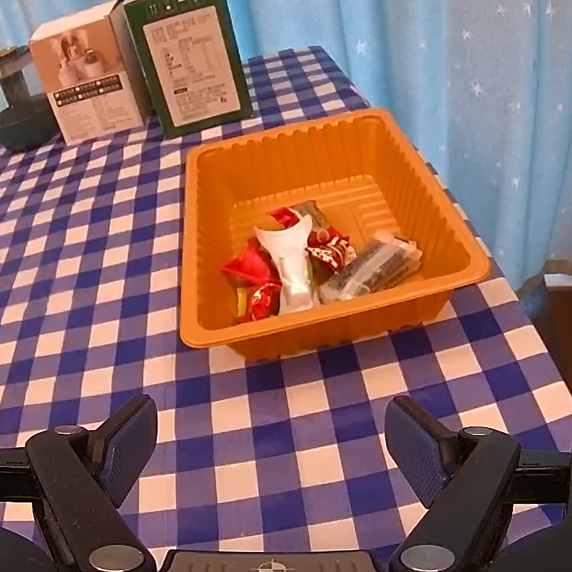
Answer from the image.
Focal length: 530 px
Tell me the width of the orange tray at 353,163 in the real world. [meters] That'd be about 0.217 meters.
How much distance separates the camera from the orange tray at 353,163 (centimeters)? Its depth is about 55.1 centimeters.
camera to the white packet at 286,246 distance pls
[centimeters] It's roughly 44.1 centimeters from the lens.
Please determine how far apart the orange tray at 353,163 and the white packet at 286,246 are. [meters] About 0.163 meters.
